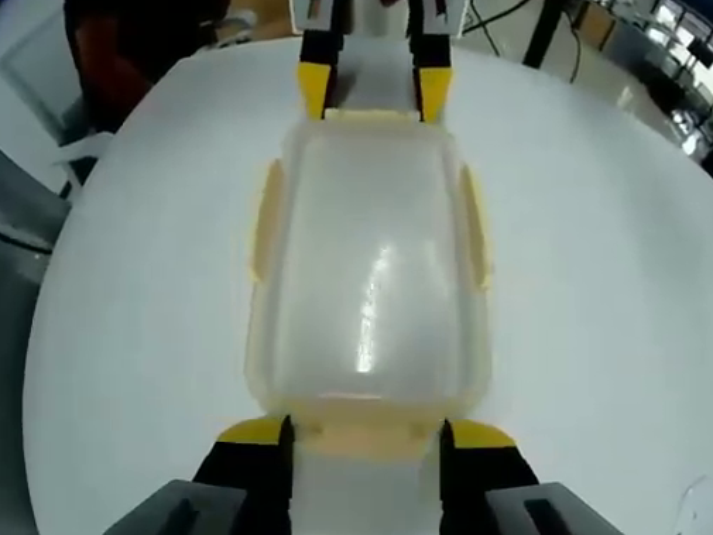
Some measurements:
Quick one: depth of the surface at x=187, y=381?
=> 4.9 inches
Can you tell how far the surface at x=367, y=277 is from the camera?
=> 5.4 inches
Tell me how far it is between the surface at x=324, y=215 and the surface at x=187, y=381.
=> 4.3 inches
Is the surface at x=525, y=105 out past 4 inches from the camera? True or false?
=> true
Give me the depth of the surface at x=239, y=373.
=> 5.0 inches
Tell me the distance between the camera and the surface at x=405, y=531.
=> 3.7 inches
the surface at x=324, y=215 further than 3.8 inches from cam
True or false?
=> true
